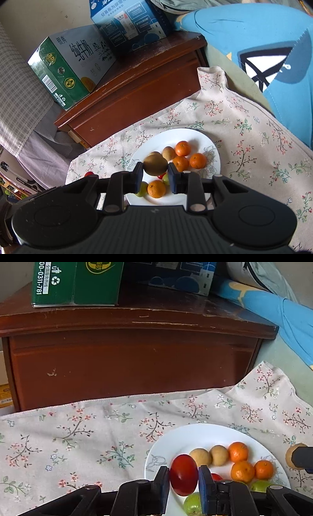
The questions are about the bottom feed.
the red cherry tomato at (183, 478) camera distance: 0.138 meters
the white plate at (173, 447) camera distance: 0.312 meters
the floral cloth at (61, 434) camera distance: 0.314 meters
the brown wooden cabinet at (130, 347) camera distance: 0.343 meters
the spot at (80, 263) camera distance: 0.242 meters
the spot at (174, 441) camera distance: 0.321 meters
